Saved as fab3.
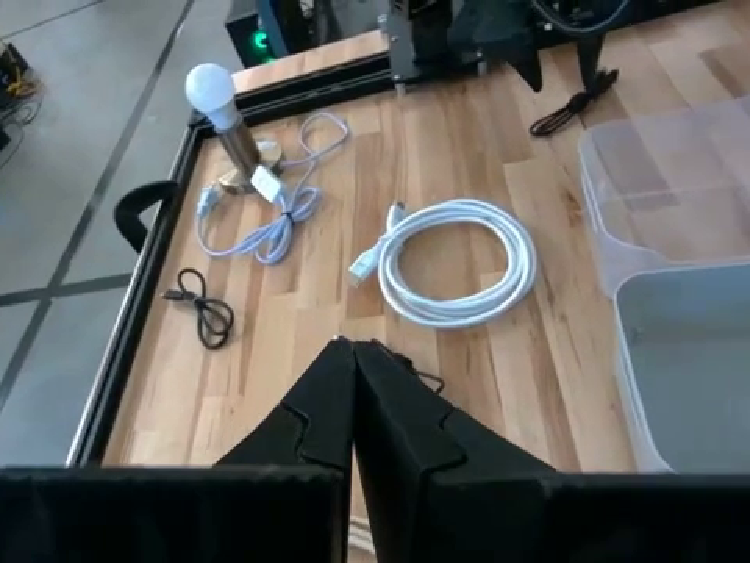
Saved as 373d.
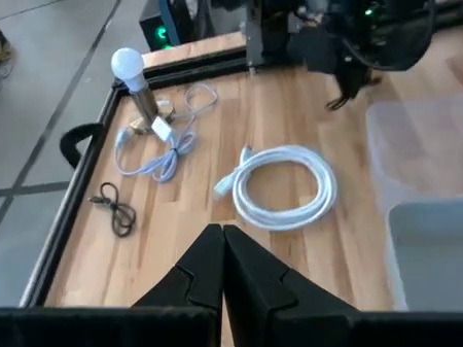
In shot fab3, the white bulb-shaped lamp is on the left.
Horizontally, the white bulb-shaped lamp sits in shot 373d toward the left.
